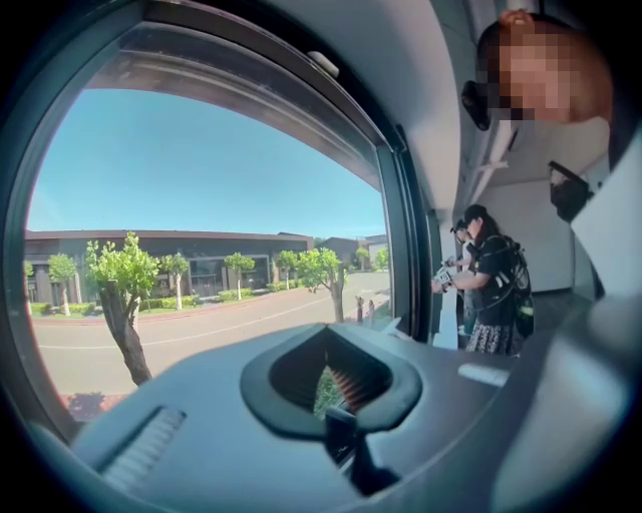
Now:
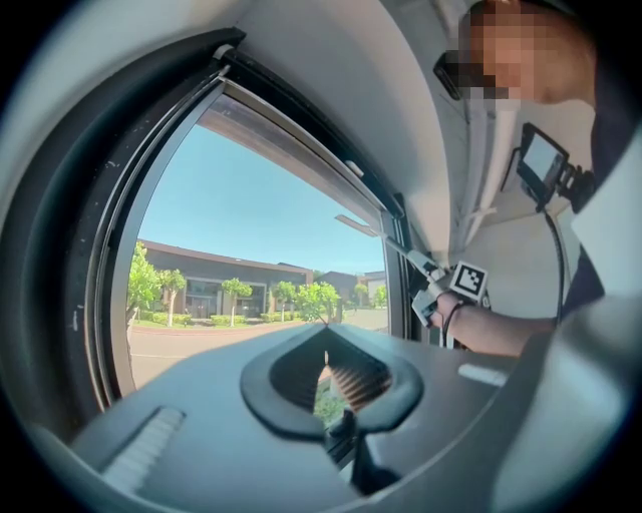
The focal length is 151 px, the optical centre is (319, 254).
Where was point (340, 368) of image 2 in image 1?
on the gripper
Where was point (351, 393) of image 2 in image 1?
on the gripper
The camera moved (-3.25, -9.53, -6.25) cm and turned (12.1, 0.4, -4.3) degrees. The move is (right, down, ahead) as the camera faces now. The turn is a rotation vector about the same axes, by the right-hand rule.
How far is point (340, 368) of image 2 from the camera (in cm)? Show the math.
In image 1: it moves with the camera, so can't triangulate
Depth ~ 8.7 cm
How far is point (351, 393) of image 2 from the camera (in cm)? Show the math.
In image 1: it moves with the camera, so can't triangulate
Depth ~ 7.7 cm
